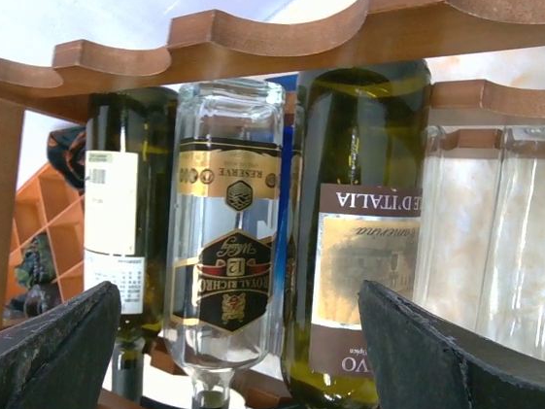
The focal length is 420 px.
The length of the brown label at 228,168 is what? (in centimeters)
Roughly 6 cm
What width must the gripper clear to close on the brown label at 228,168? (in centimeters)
Roughly 4 cm
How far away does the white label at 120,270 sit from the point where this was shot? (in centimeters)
Roughly 32 cm
